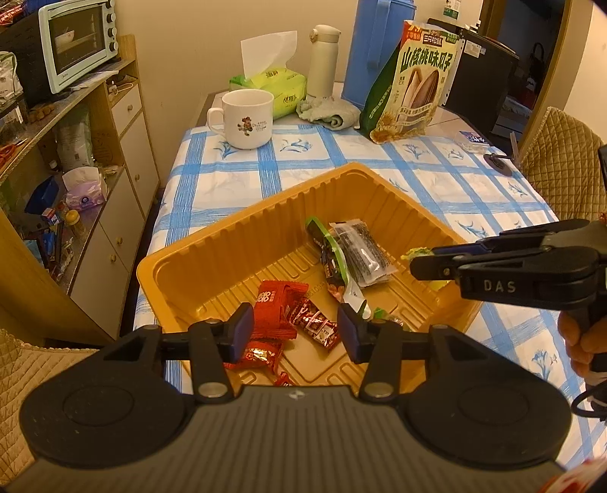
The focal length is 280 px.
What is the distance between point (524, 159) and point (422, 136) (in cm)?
63.6

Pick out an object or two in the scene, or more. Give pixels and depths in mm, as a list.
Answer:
- orange tray (213, 262): 250 mm
- counter (213, 178): 392 mm

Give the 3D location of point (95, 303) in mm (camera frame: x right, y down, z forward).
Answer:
(-607, 191, 682)

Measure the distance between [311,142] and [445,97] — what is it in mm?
750

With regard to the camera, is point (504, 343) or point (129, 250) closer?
point (504, 343)

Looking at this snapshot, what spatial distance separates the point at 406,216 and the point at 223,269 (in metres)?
0.202

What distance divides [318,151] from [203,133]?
8.54 inches

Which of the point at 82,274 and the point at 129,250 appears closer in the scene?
the point at 82,274

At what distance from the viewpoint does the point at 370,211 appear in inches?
12.95

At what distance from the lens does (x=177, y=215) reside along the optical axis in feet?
1.110

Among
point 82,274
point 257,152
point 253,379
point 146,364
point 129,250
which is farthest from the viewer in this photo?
point 129,250

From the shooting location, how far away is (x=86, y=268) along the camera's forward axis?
65.3 cm

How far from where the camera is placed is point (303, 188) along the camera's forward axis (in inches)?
11.40

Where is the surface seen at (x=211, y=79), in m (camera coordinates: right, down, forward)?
(-0.357, -0.674, 1.013)

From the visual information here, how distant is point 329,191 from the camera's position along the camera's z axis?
12.26 inches

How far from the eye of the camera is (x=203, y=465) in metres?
0.037

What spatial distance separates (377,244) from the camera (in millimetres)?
333

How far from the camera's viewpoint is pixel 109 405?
1.81 inches
